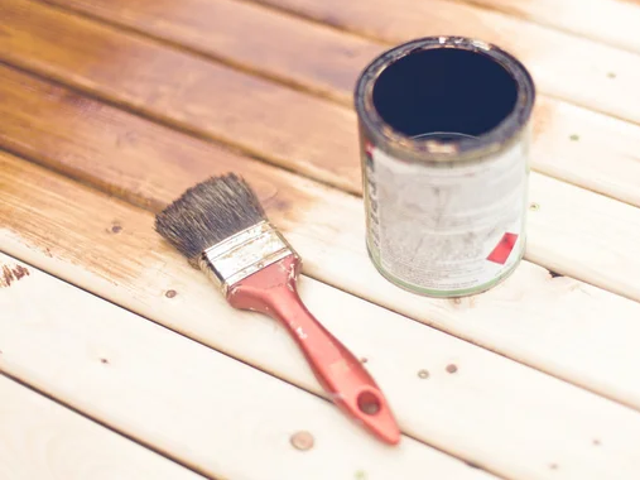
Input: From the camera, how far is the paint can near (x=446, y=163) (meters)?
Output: Close to 0.772 meters.
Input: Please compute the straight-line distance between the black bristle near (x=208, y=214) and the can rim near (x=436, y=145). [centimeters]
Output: Just about 19.1 centimeters.
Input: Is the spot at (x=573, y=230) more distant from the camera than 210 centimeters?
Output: no
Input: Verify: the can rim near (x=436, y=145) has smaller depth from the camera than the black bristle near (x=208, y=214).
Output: yes
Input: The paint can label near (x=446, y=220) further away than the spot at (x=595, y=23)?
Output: no
